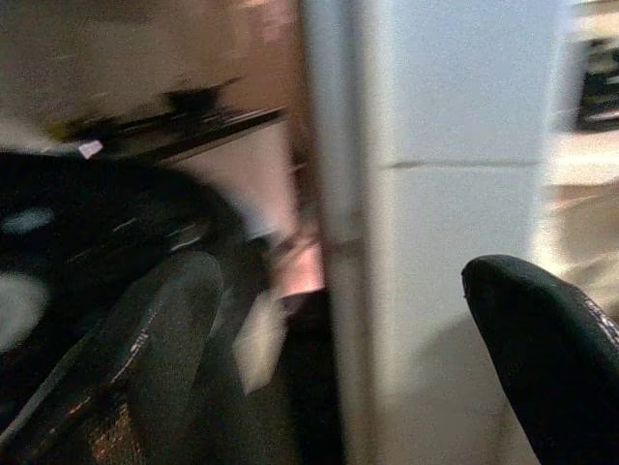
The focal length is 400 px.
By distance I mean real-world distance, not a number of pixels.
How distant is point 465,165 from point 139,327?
302 millimetres

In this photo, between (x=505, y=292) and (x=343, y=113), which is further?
(x=343, y=113)

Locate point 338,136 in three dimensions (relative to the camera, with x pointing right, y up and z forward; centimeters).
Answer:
(1.9, 8.3, 33.1)

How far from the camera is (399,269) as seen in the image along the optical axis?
379 mm

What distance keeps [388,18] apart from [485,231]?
0.186 meters

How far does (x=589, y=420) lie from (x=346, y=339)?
387mm

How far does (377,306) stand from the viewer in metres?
0.405

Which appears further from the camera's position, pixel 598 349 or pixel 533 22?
pixel 533 22

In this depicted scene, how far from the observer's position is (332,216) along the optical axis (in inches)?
14.49

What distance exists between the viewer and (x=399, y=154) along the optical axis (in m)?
0.329

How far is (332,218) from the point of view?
36.9 centimetres

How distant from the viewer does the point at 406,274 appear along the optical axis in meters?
0.379

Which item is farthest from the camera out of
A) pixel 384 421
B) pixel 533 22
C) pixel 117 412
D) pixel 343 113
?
pixel 384 421

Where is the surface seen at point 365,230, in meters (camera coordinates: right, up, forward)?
(0.046, 0.004, 0.366)

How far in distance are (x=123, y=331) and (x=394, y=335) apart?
1.253ft

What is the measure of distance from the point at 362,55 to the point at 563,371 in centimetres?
28.2

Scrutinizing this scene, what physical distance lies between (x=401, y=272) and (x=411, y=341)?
8.5cm

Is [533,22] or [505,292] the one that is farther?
[533,22]

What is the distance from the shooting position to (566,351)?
65 millimetres

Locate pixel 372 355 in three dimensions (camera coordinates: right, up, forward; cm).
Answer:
(6.4, -13.4, 43.9)

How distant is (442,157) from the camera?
320 mm

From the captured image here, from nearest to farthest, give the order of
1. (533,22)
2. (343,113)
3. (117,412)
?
(117,412)
(533,22)
(343,113)

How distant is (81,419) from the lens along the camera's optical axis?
5.3 cm
